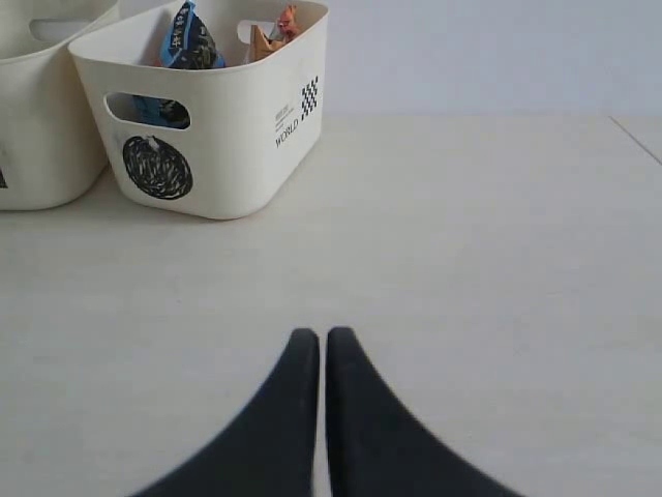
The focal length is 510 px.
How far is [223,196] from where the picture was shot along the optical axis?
0.448 m

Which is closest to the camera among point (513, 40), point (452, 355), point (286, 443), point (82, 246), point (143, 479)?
point (286, 443)

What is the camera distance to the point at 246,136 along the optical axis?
420mm

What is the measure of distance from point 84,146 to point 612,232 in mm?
488

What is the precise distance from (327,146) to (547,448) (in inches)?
15.52

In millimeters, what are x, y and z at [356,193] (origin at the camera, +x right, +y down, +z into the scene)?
(27, -34, 508)

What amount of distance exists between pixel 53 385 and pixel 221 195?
194 mm

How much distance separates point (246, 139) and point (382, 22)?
276 millimetres

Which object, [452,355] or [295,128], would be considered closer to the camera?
[452,355]

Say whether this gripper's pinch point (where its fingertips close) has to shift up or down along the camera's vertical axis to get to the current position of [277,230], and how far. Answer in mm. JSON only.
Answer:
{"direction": "up", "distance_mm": 29}

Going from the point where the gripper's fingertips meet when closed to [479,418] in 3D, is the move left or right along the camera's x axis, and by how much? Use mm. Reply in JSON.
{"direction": "right", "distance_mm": 89}

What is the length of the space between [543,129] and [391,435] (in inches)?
24.48

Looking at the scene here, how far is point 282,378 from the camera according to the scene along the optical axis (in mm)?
91

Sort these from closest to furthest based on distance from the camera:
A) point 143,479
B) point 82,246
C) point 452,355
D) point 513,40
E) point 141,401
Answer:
point 143,479 → point 141,401 → point 452,355 → point 82,246 → point 513,40

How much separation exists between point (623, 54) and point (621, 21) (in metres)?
0.041

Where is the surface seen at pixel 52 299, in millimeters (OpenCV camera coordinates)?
(-208, 55, 386)

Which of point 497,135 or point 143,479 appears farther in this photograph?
point 497,135

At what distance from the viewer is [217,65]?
1.685 ft

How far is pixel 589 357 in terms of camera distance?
13.36 inches

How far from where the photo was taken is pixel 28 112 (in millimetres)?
423

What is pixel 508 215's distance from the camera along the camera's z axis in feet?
1.557

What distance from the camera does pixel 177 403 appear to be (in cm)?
31.2

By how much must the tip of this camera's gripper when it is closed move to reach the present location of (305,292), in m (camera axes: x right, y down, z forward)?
(-0.018, 0.019, 0.271)

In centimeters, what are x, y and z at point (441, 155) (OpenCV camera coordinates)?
(12.5, -8.0, 57.2)

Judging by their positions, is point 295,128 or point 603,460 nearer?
point 603,460

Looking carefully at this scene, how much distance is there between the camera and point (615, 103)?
0.647 metres

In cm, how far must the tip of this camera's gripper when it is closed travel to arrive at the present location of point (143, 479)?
20.9
